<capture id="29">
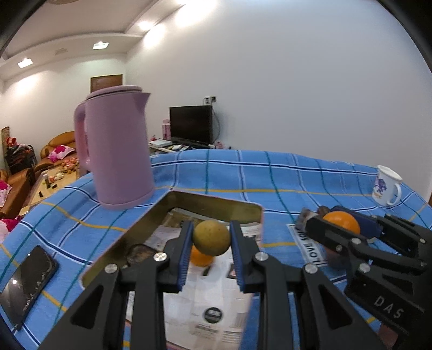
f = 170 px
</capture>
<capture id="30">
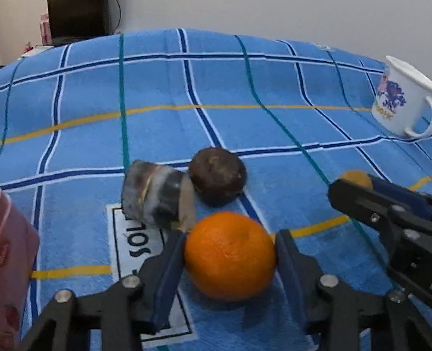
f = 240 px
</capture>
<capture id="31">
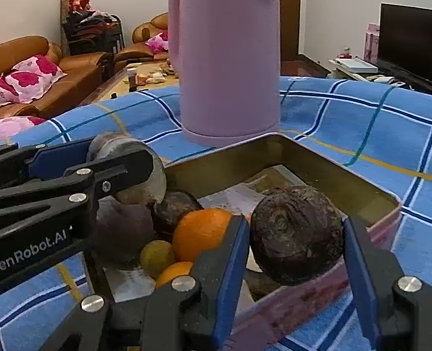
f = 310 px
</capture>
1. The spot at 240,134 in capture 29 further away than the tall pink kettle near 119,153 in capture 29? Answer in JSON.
{"result": true}
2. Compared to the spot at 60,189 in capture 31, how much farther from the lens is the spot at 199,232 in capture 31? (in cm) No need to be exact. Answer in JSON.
{"result_cm": 7}
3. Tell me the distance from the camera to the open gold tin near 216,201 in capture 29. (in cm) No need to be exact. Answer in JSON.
{"result_cm": 24}
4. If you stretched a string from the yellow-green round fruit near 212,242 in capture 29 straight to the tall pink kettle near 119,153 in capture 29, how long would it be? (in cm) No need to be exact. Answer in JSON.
{"result_cm": 24}
